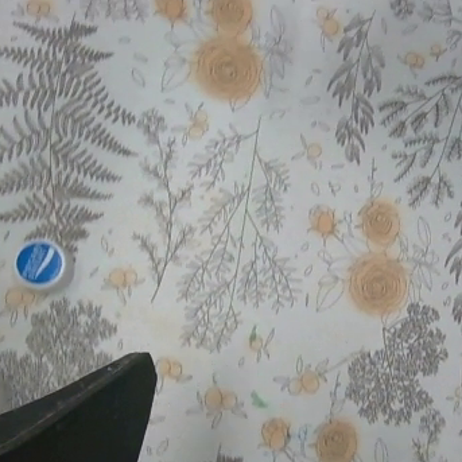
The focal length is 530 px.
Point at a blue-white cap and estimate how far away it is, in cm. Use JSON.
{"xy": [42, 263], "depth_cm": 30.1}
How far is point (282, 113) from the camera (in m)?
0.348
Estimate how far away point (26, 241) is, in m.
0.314
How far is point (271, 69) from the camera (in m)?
0.349
